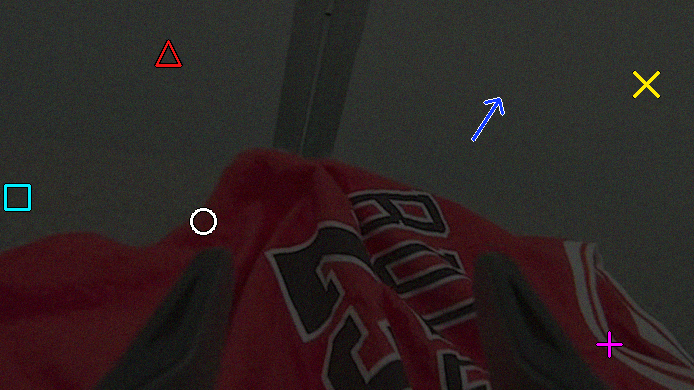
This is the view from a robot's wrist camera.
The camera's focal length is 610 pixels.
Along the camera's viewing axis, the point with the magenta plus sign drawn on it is 28.6 cm out.
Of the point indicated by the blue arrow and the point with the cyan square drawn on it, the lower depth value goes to the point with the cyan square drawn on it.
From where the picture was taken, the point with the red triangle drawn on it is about 65.0 cm away.
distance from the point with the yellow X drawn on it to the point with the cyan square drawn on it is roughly 70.4 cm
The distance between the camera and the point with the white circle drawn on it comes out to 28.1 cm.
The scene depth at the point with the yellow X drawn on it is 74.9 cm.
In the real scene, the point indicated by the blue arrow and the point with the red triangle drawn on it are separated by 38.2 cm, point to point.
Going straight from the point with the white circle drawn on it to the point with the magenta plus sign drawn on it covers 20.1 cm.
